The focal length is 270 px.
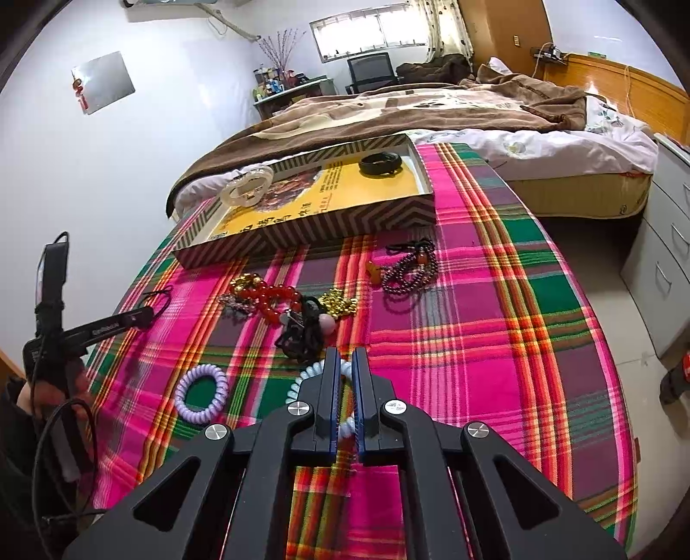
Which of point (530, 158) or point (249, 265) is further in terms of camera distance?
point (530, 158)

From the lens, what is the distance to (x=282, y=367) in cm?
17.8

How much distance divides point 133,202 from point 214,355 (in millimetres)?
1514

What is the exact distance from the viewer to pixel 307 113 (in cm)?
109.6

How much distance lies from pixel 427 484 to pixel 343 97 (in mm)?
2145

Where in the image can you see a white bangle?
[248,188]

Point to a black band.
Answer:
[381,163]

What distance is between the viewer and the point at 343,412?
14.4 cm

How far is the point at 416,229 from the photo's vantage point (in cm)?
24.3

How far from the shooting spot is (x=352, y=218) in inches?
9.55

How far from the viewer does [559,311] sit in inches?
5.58

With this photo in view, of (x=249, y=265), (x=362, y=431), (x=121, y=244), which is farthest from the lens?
(x=121, y=244)

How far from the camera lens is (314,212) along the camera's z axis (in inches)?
12.26

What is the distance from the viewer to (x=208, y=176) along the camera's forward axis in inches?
30.49

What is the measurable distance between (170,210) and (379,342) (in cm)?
109.0

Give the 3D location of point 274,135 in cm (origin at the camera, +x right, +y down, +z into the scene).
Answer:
(-27.1, -61.4, 90.6)

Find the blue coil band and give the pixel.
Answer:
(315, 368)

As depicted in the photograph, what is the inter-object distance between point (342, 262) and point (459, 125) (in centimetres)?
71.0

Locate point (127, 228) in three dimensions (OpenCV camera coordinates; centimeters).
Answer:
(-119.5, -34.1, 108.6)

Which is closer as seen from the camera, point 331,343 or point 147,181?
point 331,343
